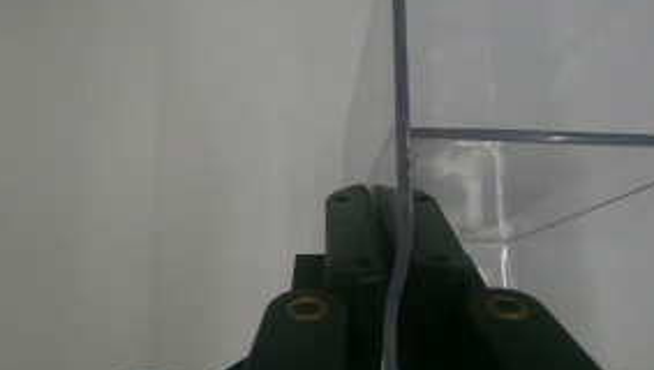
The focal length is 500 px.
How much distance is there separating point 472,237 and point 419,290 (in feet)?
0.422

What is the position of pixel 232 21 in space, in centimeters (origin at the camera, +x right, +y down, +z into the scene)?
(-4.2, -7.2, 22.4)

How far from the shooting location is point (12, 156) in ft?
0.640

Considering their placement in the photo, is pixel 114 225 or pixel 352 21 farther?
pixel 352 21

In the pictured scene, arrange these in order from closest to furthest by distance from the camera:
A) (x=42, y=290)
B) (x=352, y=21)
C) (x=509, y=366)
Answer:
(x=509, y=366) < (x=42, y=290) < (x=352, y=21)

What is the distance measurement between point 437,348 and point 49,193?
0.563 ft

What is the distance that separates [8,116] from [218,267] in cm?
10.4

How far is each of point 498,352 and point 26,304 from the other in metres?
0.178

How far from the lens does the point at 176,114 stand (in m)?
0.209

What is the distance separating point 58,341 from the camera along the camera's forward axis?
0.586 feet

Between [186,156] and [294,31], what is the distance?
75 millimetres

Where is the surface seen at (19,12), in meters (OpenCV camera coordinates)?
(-0.130, -0.073, 0.212)

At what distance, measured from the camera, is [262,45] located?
22.3cm

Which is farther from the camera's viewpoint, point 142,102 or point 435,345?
point 142,102

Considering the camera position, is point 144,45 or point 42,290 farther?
point 144,45

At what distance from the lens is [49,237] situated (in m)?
0.189

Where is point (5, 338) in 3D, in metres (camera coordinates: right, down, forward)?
(-0.115, 0.055, 0.177)

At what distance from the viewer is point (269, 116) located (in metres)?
0.214

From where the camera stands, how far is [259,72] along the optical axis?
0.719 feet

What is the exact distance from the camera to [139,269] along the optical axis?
19.0 cm

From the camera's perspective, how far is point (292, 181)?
20.8cm

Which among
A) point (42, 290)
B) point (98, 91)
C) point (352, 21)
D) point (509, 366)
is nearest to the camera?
point (509, 366)

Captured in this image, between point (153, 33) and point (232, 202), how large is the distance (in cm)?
8.3
